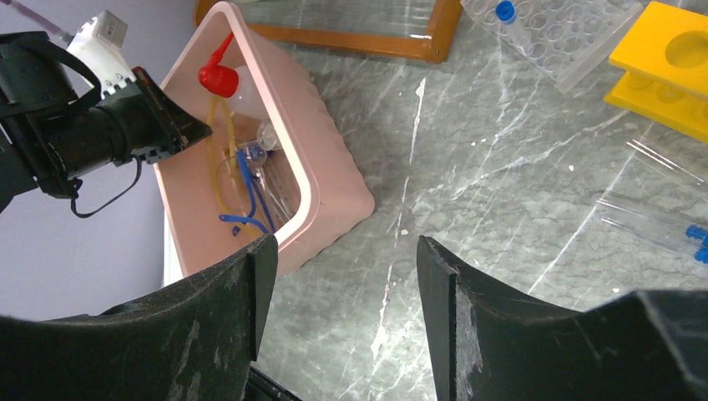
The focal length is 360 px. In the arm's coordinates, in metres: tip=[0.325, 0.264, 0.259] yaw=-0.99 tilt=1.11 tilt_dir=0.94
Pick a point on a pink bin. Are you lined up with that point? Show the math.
Pink bin: at (331, 198)
Spot straight below the gripper: (503, 244)
Offset right in the picture: about -0.126 m
Offset up in the picture: about 0.043 m
Picture right, in the arm's axes = (cos(yaw), sin(yaw)) = (cos(-0.99), sin(-0.99)) = (0.549, -0.836)
Picture up, in the arm's axes = (-sin(yaw), cos(yaw)) = (0.836, 0.549)
Move = offset right * picture right + offset up * picture up = -0.126 * (0.549, -0.836) + 0.043 * (0.836, 0.549) = (-0.033, 0.129) m
New position = tip + move = (0.325, 0.264) + (-0.033, 0.129) = (0.292, 0.393) m
Length of the move = sqrt((-0.033)^2 + 0.129^2) = 0.133 m
Lined up (within 0.02 m)? 0.133 >= 0.02, so no
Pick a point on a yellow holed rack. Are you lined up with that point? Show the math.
Yellow holed rack: at (659, 53)
Spot straight below the gripper: (503, 244)
Offset right in the picture: about 0.121 m
Offset up in the picture: about 0.115 m
Picture right, in the arm's axes = (cos(yaw), sin(yaw)) = (cos(-0.99), sin(-0.99)) = (0.549, -0.836)
Picture up, in the arm's axes = (-sin(yaw), cos(yaw)) = (0.836, 0.549)
Move = offset right * picture right + offset up * picture up = 0.121 * (0.549, -0.836) + 0.115 * (0.836, 0.549) = (0.163, -0.038) m
New position = tip + move = (0.325, 0.264) + (0.163, -0.038) = (0.488, 0.226) m
Length of the move = sqrt(0.163^2 + (-0.038)^2) = 0.167 m
Lined up (within 0.02 m)? 0.167 >= 0.02, so no
